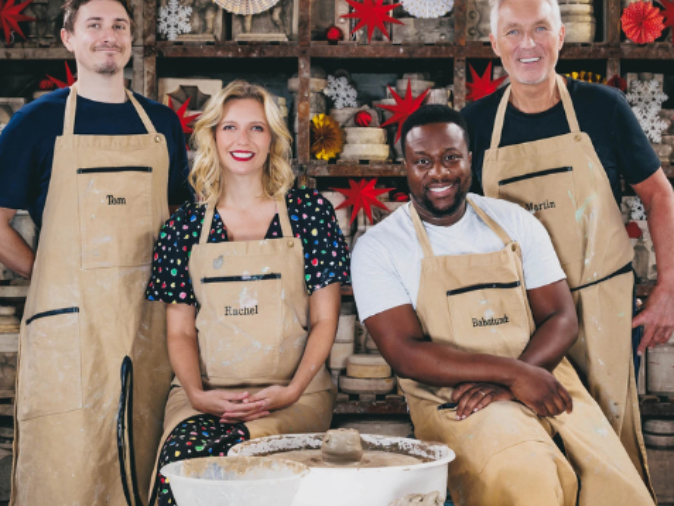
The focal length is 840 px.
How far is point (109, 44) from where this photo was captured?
2.80 m

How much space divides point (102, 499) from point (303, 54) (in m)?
2.29

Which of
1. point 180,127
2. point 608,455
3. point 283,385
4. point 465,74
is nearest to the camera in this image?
point 608,455

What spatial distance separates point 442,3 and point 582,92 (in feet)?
4.75

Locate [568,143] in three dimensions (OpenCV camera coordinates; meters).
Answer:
(0.76, -0.36, 2.77)

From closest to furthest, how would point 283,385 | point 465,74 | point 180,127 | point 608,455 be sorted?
point 608,455 < point 283,385 < point 180,127 < point 465,74

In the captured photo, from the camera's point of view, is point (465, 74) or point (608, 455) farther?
point (465, 74)

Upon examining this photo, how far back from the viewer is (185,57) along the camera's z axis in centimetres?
409

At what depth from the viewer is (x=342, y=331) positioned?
13.6ft

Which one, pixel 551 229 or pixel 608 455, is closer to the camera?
pixel 608 455

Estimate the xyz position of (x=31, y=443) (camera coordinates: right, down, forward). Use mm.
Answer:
(-994, 619, 2708)

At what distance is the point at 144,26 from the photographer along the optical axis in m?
4.04

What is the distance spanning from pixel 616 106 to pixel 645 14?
151 cm

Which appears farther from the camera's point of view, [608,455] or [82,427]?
[82,427]

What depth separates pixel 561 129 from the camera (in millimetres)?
2803

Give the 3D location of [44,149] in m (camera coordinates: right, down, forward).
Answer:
(-1.00, -0.35, 2.83)

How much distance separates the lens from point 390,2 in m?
4.15

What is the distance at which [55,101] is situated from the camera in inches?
113

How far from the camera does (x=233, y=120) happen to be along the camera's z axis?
2.63 m

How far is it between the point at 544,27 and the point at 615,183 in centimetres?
60

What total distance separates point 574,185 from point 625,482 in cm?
102

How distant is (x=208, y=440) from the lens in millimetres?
2247

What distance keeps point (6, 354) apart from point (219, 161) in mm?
2058
